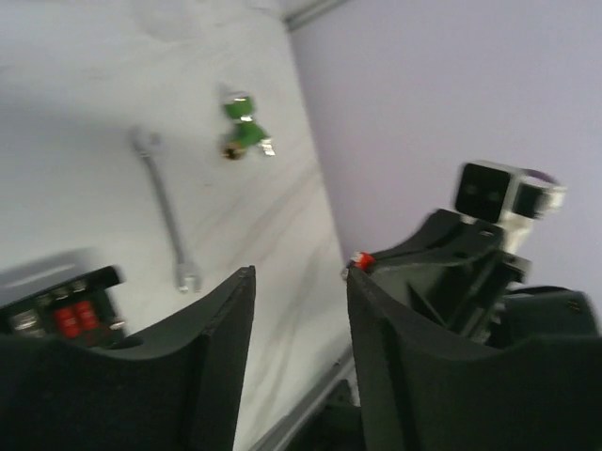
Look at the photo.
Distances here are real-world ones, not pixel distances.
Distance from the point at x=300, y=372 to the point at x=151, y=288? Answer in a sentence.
distance from the point at x=151, y=288 to the point at x=300, y=372 is roughly 26.9 cm
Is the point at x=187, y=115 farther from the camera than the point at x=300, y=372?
No.
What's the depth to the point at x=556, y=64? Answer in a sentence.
The point at x=556, y=64 appears at a camera distance of 58.3 cm.
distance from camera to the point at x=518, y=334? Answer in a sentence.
The depth of the point at x=518, y=334 is 26.8 cm.
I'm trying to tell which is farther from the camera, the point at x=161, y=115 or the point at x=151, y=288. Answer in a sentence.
Looking at the point at x=161, y=115 and the point at x=151, y=288, the one further back is the point at x=161, y=115.
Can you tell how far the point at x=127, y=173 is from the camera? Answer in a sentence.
In this image, the depth of the point at x=127, y=173 is roughly 33.7 cm.
